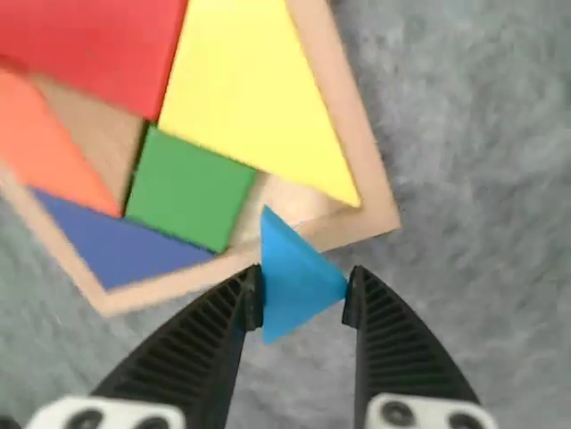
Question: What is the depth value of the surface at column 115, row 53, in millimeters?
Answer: ~117 millimeters

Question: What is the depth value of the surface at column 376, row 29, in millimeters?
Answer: ~118 millimeters

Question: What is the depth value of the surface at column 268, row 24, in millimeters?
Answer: ~110 millimeters

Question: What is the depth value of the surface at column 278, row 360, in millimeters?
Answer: ~182 millimeters

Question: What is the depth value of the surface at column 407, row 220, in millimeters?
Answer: ~146 millimeters

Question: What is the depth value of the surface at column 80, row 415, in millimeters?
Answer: ~72 millimeters

